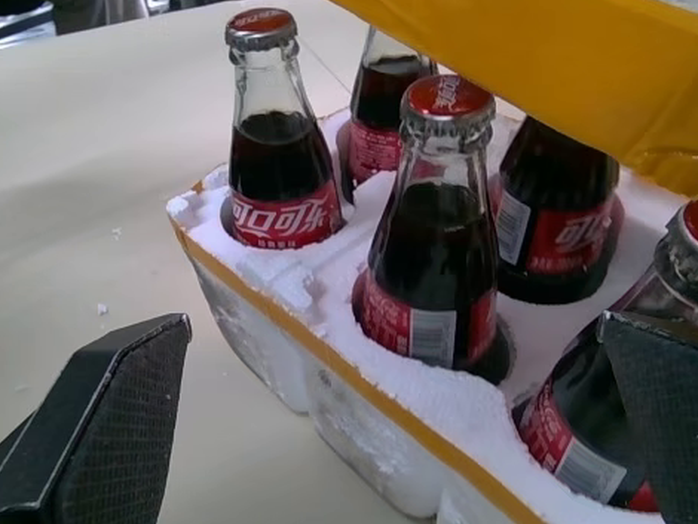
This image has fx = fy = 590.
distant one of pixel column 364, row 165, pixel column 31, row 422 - Pixel column 364, row 165
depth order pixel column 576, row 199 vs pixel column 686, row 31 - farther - Pixel column 576, row 199
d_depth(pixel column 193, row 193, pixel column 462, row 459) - 10 centimeters
